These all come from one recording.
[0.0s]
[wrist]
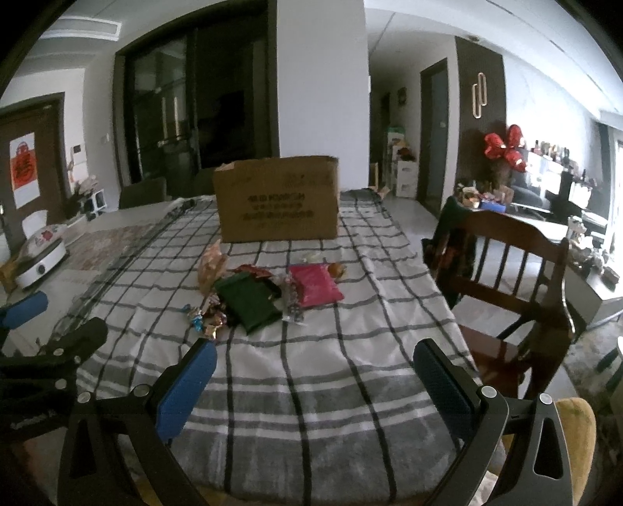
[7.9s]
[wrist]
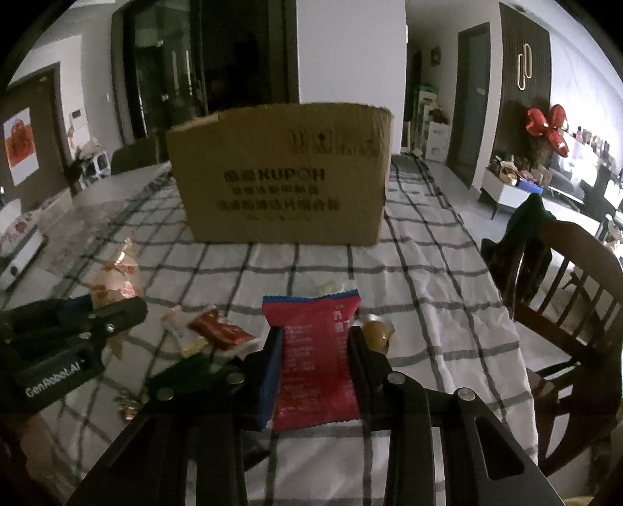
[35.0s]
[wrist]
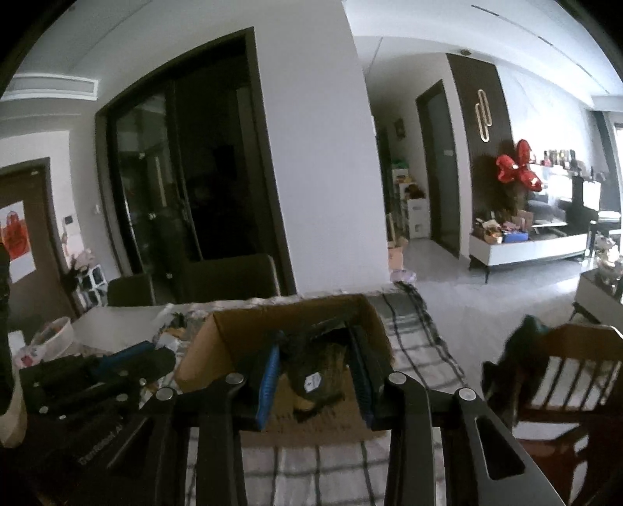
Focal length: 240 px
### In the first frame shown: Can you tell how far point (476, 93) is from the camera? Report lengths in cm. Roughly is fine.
About 153 cm.

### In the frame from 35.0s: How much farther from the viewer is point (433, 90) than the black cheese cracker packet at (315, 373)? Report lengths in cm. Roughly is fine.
Point (433, 90) is farther by 191 cm.

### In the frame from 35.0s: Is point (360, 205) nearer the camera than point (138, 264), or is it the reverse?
Should be point (360, 205).

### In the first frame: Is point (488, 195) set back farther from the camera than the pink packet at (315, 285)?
Yes.

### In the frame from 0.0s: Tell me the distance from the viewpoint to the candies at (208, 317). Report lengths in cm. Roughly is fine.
Roughly 28 cm from the viewpoint.

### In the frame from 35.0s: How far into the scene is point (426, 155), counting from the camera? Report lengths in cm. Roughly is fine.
Estimated at 281 cm.

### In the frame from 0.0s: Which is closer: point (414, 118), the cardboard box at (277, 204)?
The cardboard box at (277, 204) is nearer the lens.

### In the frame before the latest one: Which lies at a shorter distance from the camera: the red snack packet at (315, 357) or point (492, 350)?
The red snack packet at (315, 357), I think.

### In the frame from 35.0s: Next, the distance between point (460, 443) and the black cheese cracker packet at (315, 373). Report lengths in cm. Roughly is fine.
Looks like 7 cm.

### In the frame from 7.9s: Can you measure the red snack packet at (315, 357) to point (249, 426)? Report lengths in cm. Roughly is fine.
My estimate is 6 cm.

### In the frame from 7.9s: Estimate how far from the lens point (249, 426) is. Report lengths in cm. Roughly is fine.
Somewhere near 6 cm.

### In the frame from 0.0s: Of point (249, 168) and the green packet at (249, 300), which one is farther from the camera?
That would be point (249, 168).

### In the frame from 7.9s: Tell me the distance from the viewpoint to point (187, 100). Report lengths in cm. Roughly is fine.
Its depth is about 122 cm.

